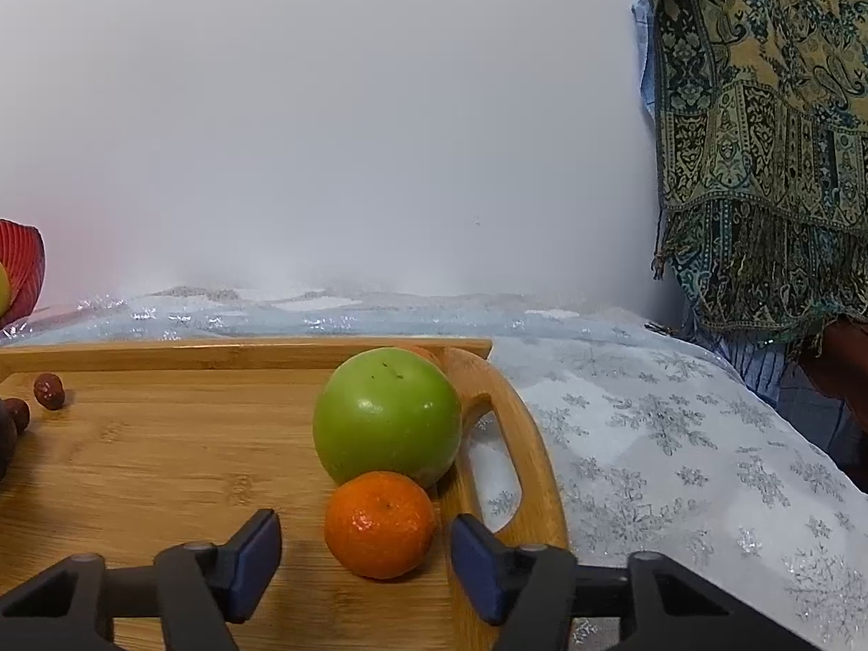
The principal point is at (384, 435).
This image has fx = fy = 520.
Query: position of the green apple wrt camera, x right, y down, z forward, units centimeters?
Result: (0.6, 0.6, 18.2)
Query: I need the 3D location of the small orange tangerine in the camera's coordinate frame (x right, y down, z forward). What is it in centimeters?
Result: (0.4, 4.0, 15.9)
